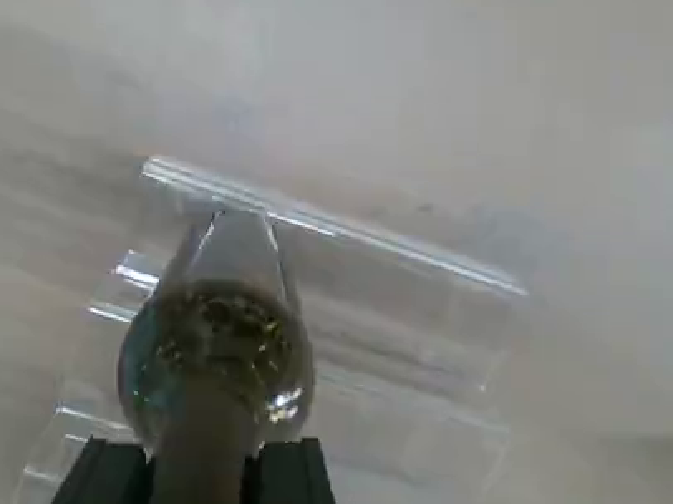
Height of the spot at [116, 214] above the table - 0.000 m
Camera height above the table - 0.467 m
